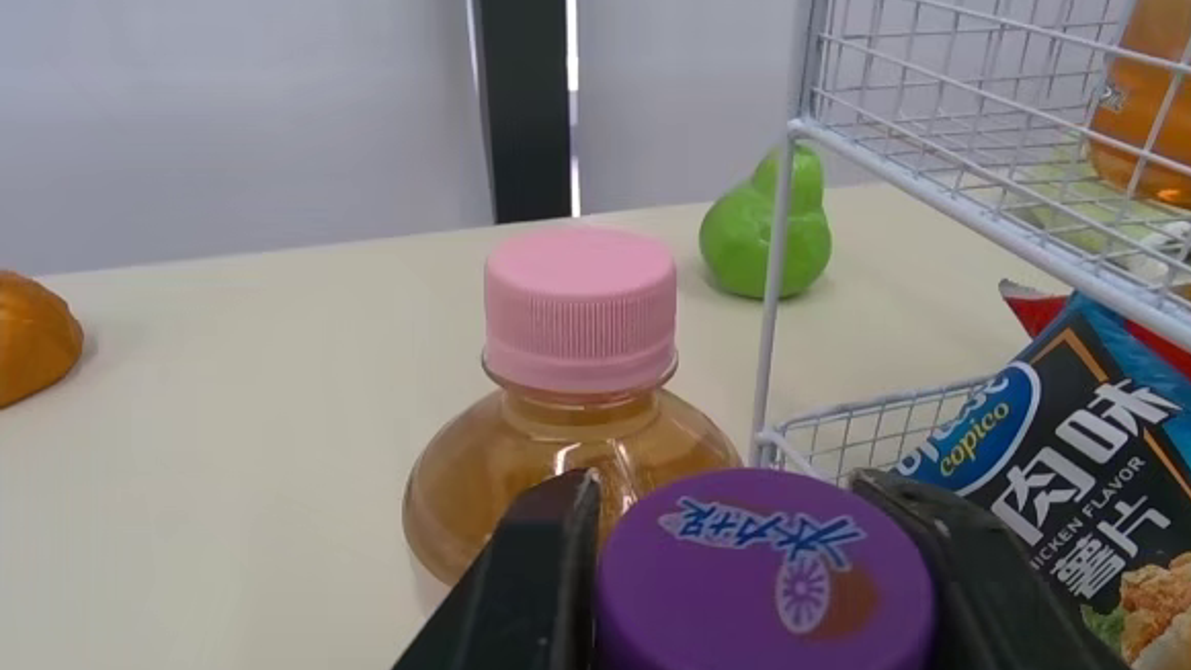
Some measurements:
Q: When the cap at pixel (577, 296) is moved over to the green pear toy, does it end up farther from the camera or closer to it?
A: Farther.
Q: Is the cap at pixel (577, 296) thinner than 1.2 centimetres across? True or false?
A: False.
